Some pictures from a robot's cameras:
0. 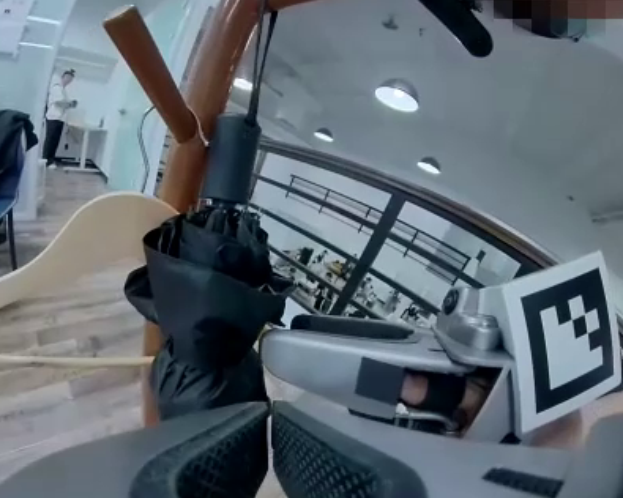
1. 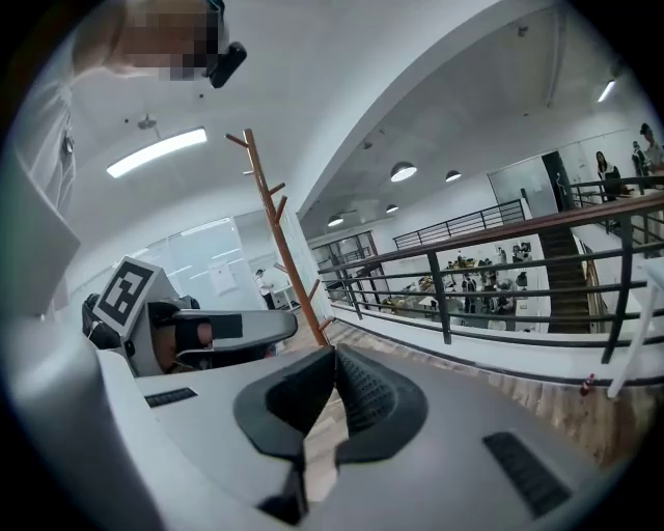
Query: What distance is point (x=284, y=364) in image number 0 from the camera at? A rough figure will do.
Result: 0.1 m
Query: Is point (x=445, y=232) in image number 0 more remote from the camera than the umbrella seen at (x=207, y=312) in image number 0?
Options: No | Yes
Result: Yes
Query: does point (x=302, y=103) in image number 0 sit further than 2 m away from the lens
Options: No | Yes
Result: Yes
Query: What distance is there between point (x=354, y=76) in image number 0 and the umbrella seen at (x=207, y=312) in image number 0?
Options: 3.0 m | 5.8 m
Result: 5.8 m
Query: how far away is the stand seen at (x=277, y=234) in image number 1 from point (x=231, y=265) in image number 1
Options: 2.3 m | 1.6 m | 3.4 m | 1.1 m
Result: 2.3 m
